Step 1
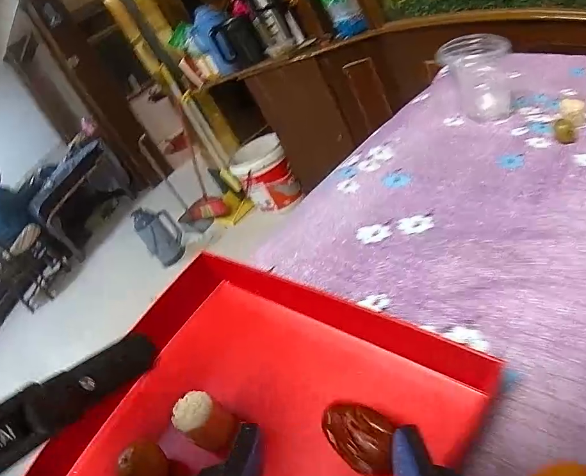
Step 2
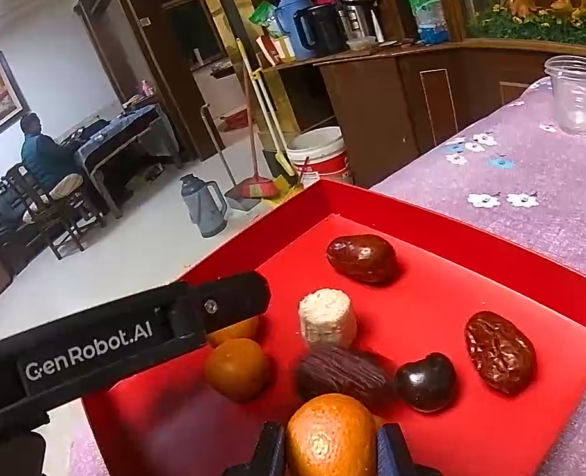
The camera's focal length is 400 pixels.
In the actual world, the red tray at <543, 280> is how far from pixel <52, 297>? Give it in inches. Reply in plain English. Measured point to point, the red tray at <543, 280> and pixel <52, 297> are 118.7 inches apart.
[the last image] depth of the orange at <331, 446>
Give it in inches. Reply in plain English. The scene depth at the orange at <331, 446> is 4.0 inches.
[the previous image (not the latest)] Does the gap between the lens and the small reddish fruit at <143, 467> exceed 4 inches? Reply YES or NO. YES.
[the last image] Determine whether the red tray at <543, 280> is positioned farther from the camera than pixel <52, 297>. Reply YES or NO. NO.
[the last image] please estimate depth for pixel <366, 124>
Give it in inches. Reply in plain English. Looking through the camera, pixel <366, 124> is about 64.1 inches away.
